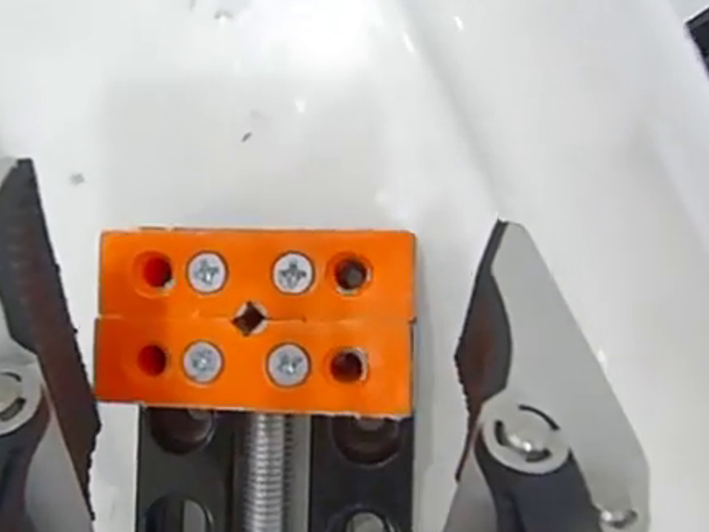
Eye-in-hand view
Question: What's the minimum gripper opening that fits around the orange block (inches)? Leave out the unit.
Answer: 1.2

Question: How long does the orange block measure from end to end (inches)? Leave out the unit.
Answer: 2.1

